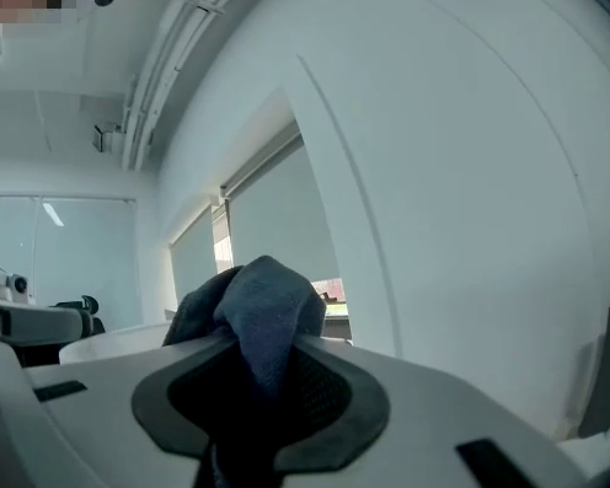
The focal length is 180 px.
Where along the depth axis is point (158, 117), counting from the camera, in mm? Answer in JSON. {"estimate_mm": 1191}
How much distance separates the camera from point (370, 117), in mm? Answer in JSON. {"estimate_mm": 386}
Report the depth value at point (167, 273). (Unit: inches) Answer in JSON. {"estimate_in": 71}
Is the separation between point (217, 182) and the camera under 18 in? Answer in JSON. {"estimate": false}
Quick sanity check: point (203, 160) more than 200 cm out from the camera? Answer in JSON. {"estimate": false}
